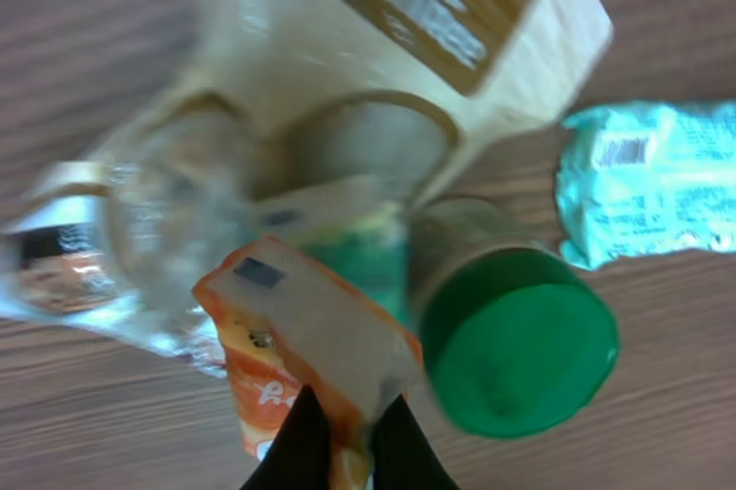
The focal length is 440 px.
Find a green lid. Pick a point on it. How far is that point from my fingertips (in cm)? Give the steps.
Where the fingertips would meet: pixel (363, 405), depth ≈ 9.5 cm
Green lid: pixel (518, 328), depth ≈ 14.0 cm
Forward = object depth - fingertip depth = 14.0 - 9.5 = 4.5 cm
Right of the fingertips ≈ 4.9 cm
Down from the fingertips ≈ -0.8 cm
Total distance = sqrt(forward^2 + right^2 + down^2) = sqrt(4.5^2 + 4.9^2 + (-0.8)^2) = 6.7 cm
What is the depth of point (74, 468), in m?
0.243
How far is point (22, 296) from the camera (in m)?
0.157
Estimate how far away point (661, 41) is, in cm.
19.3
